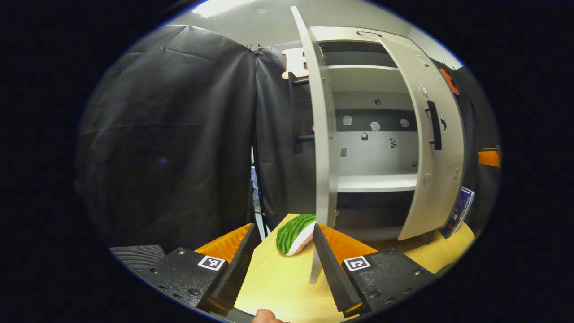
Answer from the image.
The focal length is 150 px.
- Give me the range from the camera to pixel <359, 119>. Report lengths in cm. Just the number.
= 56.4
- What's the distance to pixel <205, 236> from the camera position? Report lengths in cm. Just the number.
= 50.8
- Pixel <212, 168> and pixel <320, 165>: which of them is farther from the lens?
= pixel <212, 168>
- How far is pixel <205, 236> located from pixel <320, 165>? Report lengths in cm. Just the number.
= 66.4
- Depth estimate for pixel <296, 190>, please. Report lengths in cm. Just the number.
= 85.1
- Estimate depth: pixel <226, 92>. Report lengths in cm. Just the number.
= 59.9
